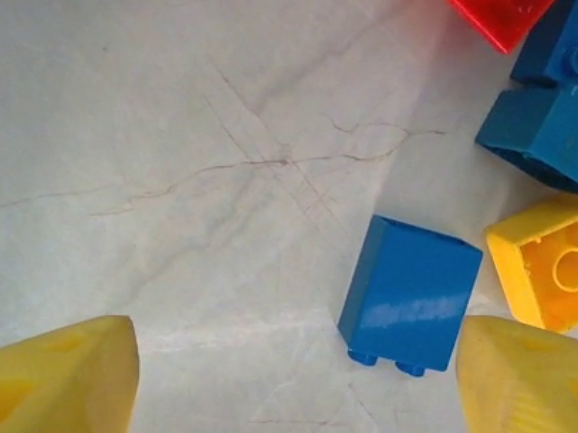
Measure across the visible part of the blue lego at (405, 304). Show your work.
True size ≈ 4.0 cm
Opposite edges: (388, 360), (429, 230)
Size in the image = √((429 − 388)² + (360 − 230)²) = 136 px
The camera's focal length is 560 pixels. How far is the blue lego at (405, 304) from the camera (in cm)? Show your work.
Depth = focal length × true size / size in the image = 560 × 4.0 / 136 = 16.5 cm
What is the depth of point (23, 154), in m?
0.158
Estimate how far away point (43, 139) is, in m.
0.159
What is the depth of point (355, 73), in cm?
17.1
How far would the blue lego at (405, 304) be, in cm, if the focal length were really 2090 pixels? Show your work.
Depth = focal length × true size / size in the image = 2090 × 4.0 / 136 = 61.5 cm
